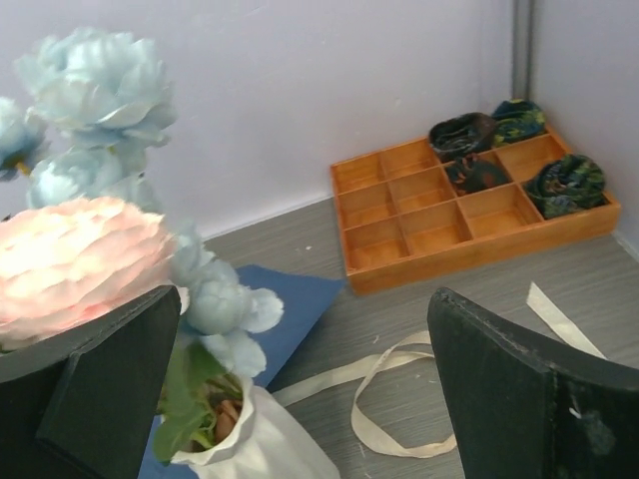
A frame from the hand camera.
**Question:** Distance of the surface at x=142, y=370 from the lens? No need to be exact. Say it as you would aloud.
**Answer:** twelve centimetres

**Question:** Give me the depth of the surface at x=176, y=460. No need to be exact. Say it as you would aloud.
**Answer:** twenty-six centimetres

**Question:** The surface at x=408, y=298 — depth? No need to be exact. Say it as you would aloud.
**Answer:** fifty-eight centimetres

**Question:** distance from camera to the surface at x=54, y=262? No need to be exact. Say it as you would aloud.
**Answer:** fifteen centimetres

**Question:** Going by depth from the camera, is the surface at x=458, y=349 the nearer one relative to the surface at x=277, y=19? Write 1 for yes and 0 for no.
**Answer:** 1

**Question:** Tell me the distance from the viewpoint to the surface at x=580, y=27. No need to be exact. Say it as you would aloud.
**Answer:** fifty-three centimetres

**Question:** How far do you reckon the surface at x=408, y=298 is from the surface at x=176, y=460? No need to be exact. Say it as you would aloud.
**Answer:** thirty-nine centimetres

